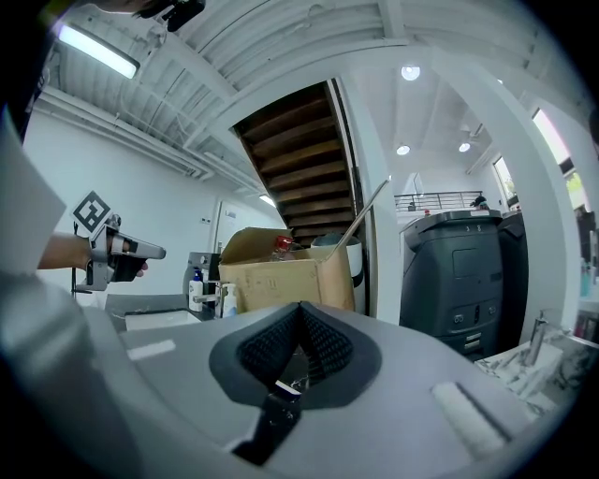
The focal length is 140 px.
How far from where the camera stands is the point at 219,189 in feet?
8.951

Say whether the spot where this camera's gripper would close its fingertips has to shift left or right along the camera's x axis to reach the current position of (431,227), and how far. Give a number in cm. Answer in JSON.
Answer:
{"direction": "right", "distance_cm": 62.1}

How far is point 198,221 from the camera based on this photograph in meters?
2.346

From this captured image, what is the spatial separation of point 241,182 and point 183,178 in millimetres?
1105

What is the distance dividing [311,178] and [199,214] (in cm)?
215.5

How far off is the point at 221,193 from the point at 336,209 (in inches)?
94.63

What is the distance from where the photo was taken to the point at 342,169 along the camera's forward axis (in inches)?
64.37

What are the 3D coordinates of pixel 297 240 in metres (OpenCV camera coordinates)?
(-0.058, 0.108, 2.845)

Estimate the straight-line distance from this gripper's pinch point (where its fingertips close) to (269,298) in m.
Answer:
0.387

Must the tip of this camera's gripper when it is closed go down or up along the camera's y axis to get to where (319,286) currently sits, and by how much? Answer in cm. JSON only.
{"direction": "down", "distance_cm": 8.7}

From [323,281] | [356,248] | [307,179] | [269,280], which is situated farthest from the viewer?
[307,179]

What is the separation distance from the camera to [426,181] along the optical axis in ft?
13.474

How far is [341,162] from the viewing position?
5.366 feet

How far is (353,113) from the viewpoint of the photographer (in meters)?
0.692

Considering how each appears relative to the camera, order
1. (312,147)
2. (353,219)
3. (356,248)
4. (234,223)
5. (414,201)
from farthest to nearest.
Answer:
(414,201) > (234,223) > (353,219) > (312,147) > (356,248)

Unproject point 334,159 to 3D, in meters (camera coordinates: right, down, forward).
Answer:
(0.442, -0.975, 1.661)

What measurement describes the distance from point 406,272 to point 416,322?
0.277m

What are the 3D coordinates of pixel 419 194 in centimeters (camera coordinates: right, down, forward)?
(437.1, -151.5, 415.9)

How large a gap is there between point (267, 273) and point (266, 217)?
374.8 centimetres

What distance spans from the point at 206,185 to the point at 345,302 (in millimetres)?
3099

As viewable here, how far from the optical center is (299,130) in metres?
1.438

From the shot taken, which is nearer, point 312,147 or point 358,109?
point 358,109

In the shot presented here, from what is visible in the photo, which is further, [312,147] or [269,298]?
[312,147]

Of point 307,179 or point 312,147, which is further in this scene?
point 307,179

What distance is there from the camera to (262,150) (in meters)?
1.689

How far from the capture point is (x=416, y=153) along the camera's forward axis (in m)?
3.937

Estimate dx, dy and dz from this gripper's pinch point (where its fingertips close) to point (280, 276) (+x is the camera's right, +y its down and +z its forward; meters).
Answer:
(-0.054, 0.073, 0.316)
